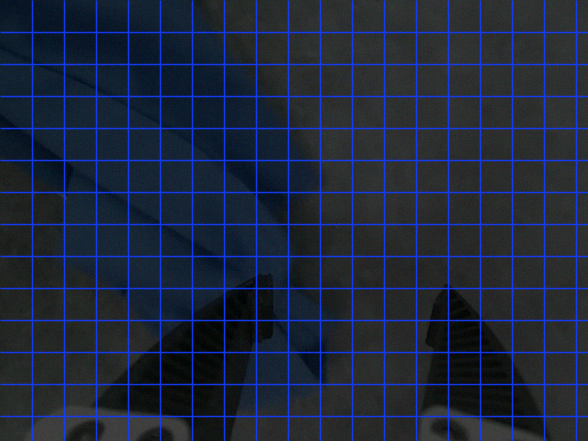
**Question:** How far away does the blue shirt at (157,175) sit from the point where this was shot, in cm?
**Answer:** From the lens, the blue shirt at (157,175) is about 19.0 centimeters away.

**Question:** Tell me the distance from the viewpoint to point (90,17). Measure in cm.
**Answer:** The picture puts point (90,17) at a depth of 17.4 centimeters.

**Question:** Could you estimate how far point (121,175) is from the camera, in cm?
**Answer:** Relative to the camera, point (121,175) sits at a depth of 18.7 centimeters.

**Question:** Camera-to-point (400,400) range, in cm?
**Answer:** Point (400,400) sits 23.8 centimeters from the camera.

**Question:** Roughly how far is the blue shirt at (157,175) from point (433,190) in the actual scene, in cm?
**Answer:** Taking depth into account, the blue shirt at (157,175) and point (433,190) are 13.6 centimeters apart.

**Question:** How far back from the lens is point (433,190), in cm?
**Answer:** The distance from the camera to point (433,190) is 21.3 centimeters.

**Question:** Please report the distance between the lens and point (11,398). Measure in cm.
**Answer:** From where the picture was taken, point (11,398) is about 20.8 centimeters away.

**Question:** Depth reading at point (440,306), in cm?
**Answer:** The camera depth at point (440,306) is 11.3 centimeters.

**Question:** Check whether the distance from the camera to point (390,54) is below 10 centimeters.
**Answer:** no

